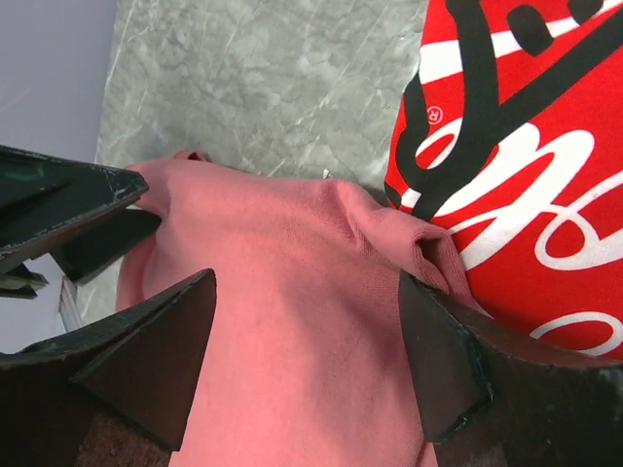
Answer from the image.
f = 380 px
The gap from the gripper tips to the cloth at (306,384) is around 0.062 metres.
